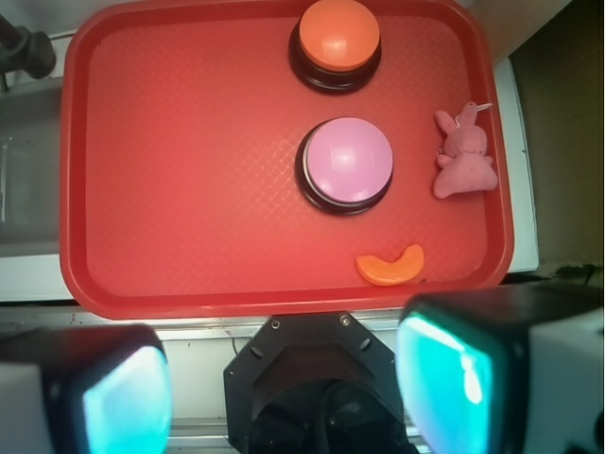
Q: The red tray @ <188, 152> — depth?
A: 0.293 m
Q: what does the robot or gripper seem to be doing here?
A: handling small objects on a tray
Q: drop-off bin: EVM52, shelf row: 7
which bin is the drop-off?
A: the drop-off bin is EVM52.
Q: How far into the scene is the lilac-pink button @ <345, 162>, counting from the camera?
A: 0.255 m
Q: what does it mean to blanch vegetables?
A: boil briefly, then chill in ice water
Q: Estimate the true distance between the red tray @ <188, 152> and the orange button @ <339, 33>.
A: 0.173 m
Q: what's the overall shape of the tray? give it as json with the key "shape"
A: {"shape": "rounded rectangle"}
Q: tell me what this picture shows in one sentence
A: a top-down view of a red tray holding two domed push buttons, a pink bunny-like plush and a small orange curved piece, with a gripper at the bottom edge.
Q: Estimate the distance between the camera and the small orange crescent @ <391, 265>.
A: 0.280 m
